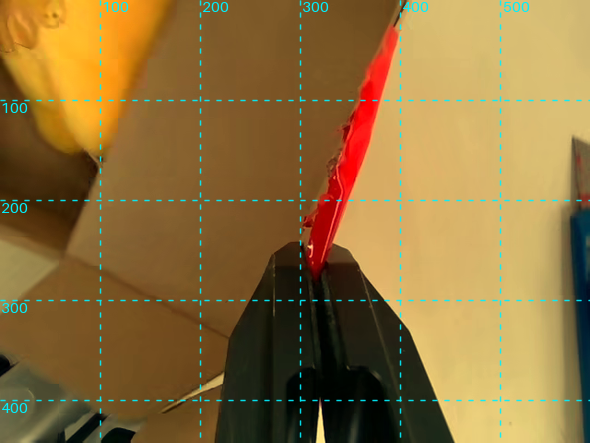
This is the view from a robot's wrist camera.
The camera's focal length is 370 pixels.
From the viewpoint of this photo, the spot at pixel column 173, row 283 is 14.0 cm away.
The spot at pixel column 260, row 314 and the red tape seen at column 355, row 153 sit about 3.9 cm from each other.
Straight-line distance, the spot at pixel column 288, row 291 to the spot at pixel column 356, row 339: 1.5 cm.
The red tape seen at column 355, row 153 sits 7.8 cm from the camera.
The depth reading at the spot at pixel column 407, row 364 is 5.9 cm.
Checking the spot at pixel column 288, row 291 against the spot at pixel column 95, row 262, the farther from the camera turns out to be the spot at pixel column 95, row 262.
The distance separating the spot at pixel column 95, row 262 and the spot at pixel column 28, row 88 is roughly 8.0 cm.
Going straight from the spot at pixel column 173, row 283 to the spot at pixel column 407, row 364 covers 10.3 cm.
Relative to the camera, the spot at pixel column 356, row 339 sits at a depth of 6.1 cm.
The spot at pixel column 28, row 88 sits 15.4 cm from the camera.
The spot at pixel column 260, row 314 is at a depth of 6.5 cm.
